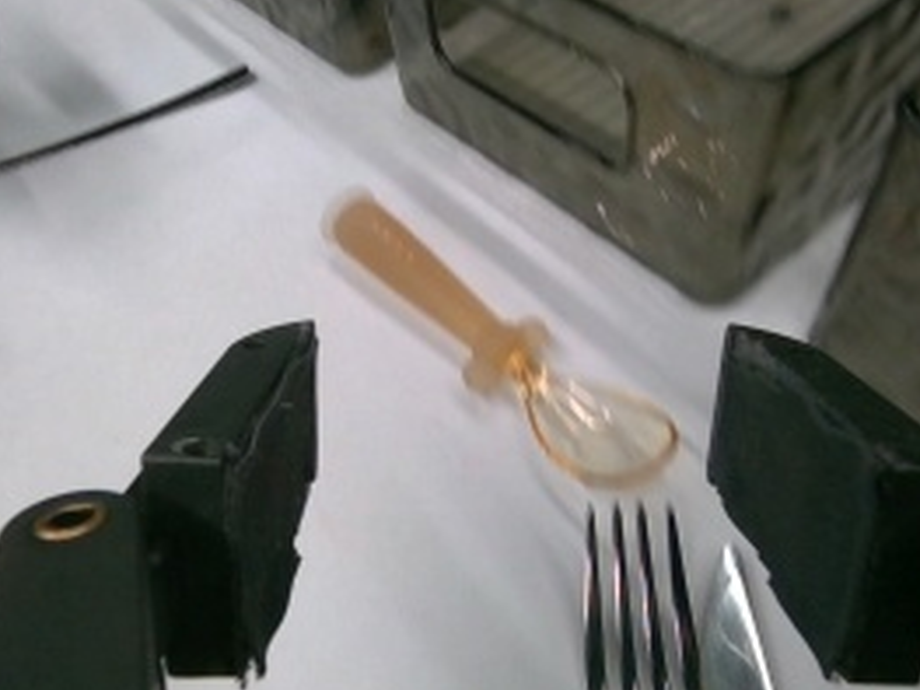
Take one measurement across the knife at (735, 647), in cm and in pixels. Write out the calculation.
Real span ≈ 1.2 cm
Endpoints: (702, 657), (756, 642)
Span in the image = √((756 − 702)² + (657 − 642)²) = 56 px
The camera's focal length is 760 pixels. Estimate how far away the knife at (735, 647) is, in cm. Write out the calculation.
Depth = focal length × real span ÷ span in the image = 760 × 1.2 ÷ 56 = 16.3 cm
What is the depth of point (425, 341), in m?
0.218
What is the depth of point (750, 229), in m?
0.188
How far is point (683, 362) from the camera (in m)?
0.201
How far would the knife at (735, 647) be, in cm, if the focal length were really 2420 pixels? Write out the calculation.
Depth = focal length × real span ÷ span in the image = 2420 × 1.2 ÷ 56 = 51.9 cm
